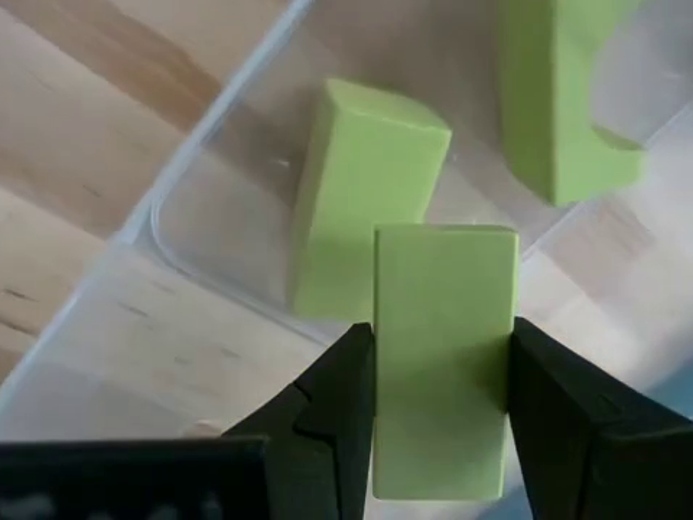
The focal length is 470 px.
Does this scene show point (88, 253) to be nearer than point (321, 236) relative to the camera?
No

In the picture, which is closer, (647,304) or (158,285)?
(158,285)

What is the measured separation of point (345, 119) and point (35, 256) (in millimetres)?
113

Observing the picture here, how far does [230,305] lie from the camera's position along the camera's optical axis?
183 mm

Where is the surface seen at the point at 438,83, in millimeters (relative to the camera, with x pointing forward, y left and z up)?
(141, -28, 54)

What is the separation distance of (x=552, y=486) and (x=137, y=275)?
0.15 metres

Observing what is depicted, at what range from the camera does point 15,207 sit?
14.7cm

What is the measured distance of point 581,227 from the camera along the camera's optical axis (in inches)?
7.13

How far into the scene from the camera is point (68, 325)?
0.575ft

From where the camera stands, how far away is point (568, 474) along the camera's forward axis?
0.06 metres

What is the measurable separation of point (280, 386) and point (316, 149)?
0.12m

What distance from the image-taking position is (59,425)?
0.20 m

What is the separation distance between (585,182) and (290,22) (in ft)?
0.30

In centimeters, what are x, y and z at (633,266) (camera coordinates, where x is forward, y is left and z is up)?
(19.7, -12.8, -0.3)

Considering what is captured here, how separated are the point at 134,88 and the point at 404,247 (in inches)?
3.57

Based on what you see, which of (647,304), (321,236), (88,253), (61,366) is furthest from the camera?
(647,304)

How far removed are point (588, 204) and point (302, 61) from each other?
12.0 centimetres

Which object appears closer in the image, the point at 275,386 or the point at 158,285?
the point at 158,285

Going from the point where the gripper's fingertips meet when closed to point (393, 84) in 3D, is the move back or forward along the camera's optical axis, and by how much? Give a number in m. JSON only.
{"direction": "forward", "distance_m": 0.032}

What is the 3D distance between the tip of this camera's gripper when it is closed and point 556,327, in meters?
0.13

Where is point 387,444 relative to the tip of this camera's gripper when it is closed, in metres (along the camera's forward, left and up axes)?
(-0.012, 0.013, -0.019)

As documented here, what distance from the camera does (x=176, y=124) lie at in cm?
13.9

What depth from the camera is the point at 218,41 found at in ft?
0.42

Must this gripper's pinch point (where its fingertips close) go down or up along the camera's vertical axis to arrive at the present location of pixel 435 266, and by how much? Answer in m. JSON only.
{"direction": "up", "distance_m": 0.017}

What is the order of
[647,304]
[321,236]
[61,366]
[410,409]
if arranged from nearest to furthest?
[410,409] < [321,236] < [61,366] < [647,304]

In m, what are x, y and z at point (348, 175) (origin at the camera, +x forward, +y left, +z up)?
(0.117, -0.001, 0.021)

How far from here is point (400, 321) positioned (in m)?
0.09
